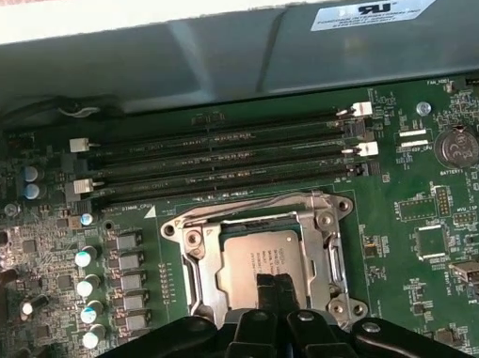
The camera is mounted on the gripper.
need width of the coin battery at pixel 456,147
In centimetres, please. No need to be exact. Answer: Roughly 2 centimeters
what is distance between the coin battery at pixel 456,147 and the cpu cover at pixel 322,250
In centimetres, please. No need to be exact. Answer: Roughly 9 centimeters
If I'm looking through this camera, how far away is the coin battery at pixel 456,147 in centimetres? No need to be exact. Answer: Roughly 20 centimeters
